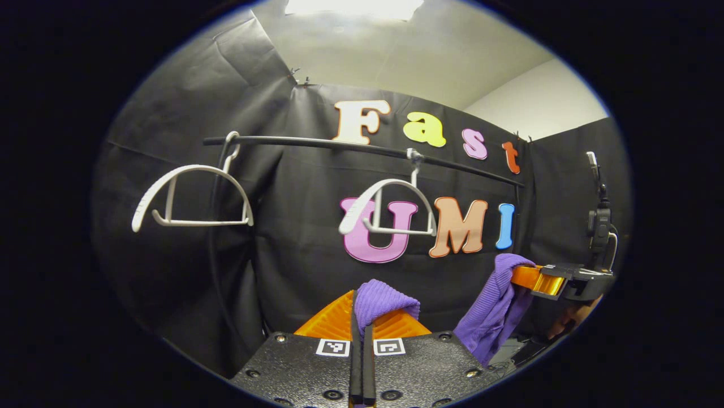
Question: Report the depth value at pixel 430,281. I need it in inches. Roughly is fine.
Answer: 26 in

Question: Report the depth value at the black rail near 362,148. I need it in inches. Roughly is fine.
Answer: 12 in

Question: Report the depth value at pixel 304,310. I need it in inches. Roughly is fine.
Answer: 23 in

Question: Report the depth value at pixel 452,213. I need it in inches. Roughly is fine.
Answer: 27 in

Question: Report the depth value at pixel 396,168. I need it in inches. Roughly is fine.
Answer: 28 in

